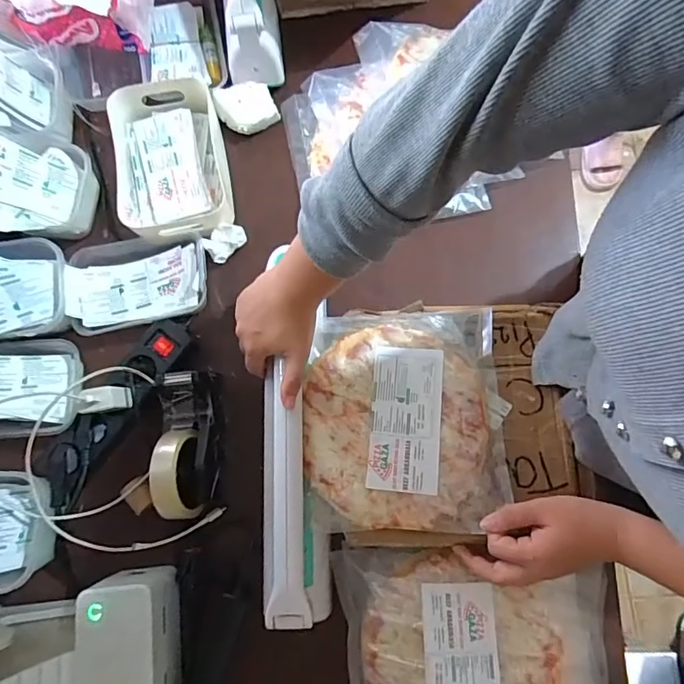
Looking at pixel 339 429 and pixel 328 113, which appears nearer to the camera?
pixel 339 429

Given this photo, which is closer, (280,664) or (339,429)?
(339,429)

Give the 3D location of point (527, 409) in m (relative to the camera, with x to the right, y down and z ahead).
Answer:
(0.195, 0.072, 0.499)

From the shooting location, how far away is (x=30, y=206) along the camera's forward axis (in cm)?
59.3

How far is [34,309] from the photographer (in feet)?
1.905

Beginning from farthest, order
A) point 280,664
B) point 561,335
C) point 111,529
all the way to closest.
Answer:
point 280,664
point 111,529
point 561,335

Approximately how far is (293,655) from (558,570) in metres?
0.360

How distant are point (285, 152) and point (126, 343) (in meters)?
0.357

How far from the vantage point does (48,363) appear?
0.593m

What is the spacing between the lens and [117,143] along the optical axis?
0.661 metres

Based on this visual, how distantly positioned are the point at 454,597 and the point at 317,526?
6.06 inches

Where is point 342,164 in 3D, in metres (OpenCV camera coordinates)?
(0.000, -0.131, 0.349)

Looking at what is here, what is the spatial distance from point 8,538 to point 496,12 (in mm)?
633

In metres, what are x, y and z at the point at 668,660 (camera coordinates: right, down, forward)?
(0.481, 0.470, 0.697)

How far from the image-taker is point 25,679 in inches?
17.84

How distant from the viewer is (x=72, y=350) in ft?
1.967

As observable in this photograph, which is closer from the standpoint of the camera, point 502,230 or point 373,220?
point 373,220

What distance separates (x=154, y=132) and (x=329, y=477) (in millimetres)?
532

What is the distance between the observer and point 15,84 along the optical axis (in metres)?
0.619

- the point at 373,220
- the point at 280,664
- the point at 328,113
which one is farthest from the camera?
the point at 328,113

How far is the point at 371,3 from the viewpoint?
716 millimetres

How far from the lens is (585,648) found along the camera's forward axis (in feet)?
1.534

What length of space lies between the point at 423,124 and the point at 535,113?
0.225ft
